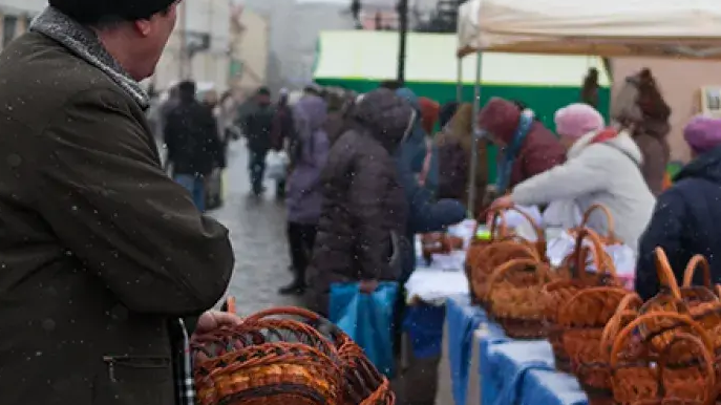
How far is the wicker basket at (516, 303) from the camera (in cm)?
580.5
